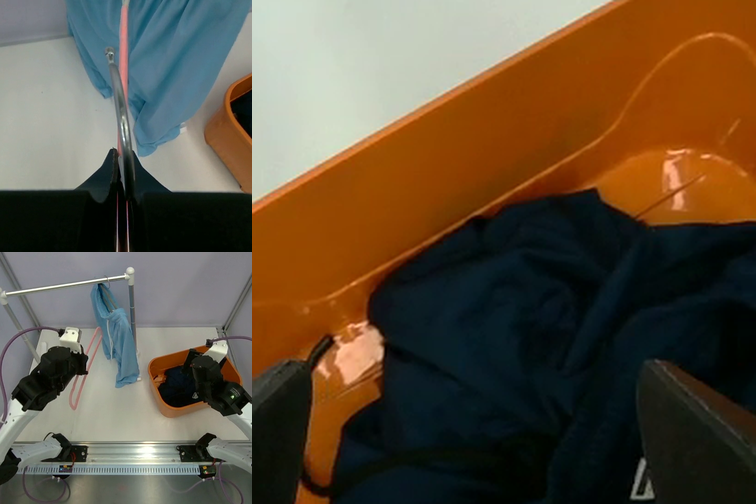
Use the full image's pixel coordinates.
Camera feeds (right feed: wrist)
- camera-to-pixel (598, 308) distance: 37.2 cm.
- camera distance pixel (341, 337) minus pixel (526, 420): 8.2 cm.
- depth of the orange bin @ (491, 113): 37.5 cm.
- the orange bin @ (491, 113) to pixel (341, 337) dist: 18.0 cm.
- point-to-point distance pixel (374, 420)–pixel (598, 308): 14.3 cm.
- viewer distance to pixel (374, 420): 40.3 cm.
- pixel (300, 323) depth value: 42.8 cm.
